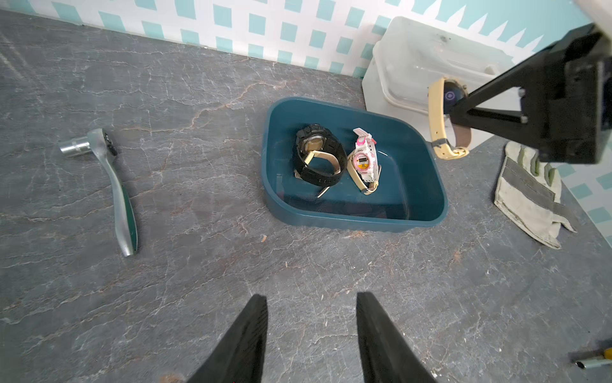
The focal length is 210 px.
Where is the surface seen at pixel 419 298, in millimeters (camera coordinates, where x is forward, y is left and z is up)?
(280, -145, -139)

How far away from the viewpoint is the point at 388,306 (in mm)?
263

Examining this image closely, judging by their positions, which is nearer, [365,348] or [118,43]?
[365,348]

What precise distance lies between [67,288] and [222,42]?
421 millimetres

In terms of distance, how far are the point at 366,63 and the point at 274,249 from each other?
0.450m

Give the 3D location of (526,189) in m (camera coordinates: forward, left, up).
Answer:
(0.452, -0.459, -0.010)

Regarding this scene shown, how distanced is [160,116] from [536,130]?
411 millimetres

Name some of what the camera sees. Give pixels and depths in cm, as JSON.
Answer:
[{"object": "canvas glove", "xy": [530, 195], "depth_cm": 44.8}, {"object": "steel ratchet wrench", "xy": [123, 199], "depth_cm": 22.2}, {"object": "cloudy white lidded case", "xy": [414, 66], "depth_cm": 31.5}, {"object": "small pink-and-white watch", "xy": [362, 159], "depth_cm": 31.2}, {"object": "chunky black watch", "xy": [317, 155], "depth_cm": 31.7}]

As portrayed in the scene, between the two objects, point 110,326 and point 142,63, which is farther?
point 142,63

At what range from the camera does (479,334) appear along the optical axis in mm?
280

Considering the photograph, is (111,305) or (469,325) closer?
(111,305)

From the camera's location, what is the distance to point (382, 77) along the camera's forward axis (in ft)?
1.228

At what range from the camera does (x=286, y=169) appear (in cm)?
31.0

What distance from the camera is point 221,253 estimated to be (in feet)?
0.788

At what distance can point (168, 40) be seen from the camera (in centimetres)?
40.6

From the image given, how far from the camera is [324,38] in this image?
0.442 meters

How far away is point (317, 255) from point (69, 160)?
0.303m

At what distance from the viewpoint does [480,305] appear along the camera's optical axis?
300 millimetres
